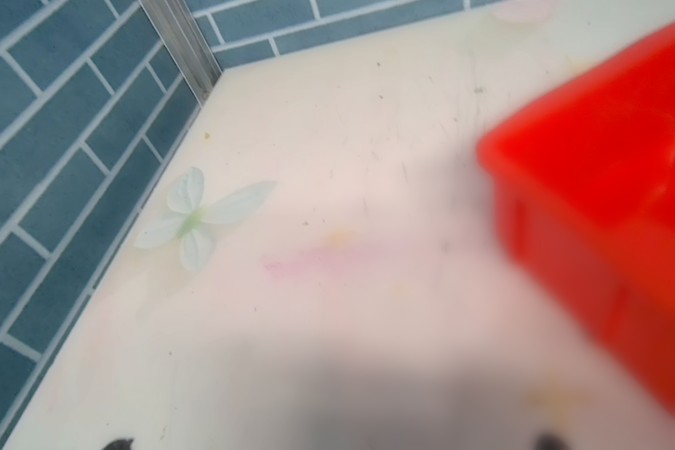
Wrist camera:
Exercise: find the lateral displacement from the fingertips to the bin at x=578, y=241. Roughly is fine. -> 84 mm right
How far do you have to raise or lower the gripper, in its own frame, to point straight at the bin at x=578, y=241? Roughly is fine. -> 21 mm up
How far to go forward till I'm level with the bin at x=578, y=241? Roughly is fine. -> 54 mm
